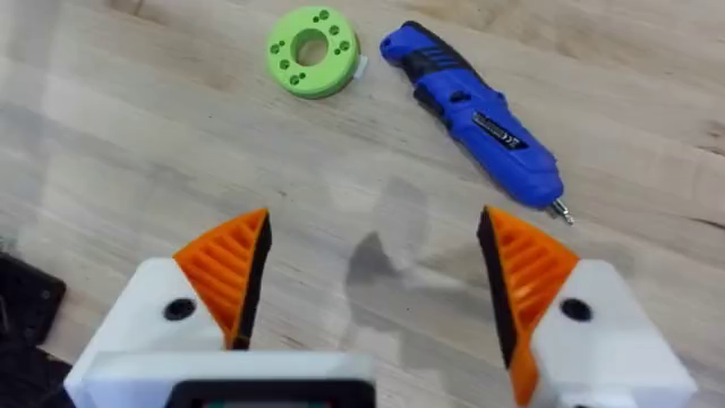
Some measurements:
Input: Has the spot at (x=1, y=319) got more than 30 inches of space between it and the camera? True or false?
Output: false
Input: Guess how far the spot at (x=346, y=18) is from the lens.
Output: Looks like 16.3 inches.
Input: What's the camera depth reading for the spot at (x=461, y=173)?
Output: I'd say 15.0 inches.
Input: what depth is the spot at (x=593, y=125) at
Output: Looks like 14.5 inches.
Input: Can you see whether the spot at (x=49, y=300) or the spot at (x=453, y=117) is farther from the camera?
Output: The spot at (x=49, y=300), it's more distant.
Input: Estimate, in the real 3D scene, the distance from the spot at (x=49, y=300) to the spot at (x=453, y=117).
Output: My estimate is 17.3 inches.
